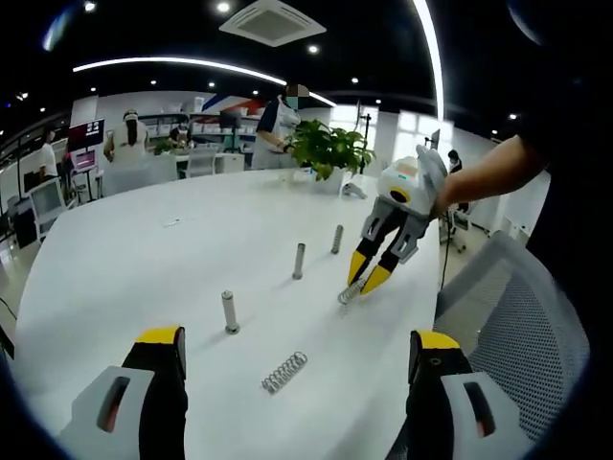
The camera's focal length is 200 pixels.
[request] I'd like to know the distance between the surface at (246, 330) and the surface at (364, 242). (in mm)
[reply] Looks like 189 mm.
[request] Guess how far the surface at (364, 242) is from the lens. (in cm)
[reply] Approximately 27.0 cm.
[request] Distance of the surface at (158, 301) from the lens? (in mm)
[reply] The depth is 218 mm.
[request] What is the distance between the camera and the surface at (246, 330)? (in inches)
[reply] Approximately 8.3 in.
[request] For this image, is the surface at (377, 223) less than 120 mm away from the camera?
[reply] nope
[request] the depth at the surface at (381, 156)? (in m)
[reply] Looks like 4.628 m.
